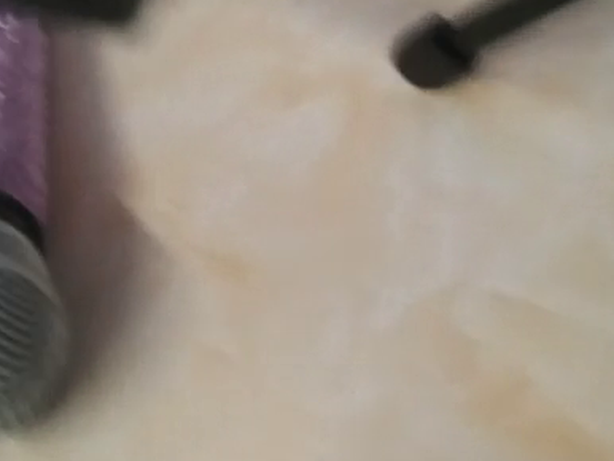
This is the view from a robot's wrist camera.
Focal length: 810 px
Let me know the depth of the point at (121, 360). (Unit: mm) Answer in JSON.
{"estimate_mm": 191}
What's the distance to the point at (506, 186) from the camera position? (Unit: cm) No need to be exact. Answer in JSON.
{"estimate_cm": 17}
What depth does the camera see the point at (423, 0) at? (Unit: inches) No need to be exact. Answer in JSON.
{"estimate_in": 9}
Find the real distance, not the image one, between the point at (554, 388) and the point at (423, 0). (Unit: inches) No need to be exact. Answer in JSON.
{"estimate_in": 5}
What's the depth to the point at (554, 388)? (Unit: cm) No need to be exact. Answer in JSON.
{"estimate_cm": 14}
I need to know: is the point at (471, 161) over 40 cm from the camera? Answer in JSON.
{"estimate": false}
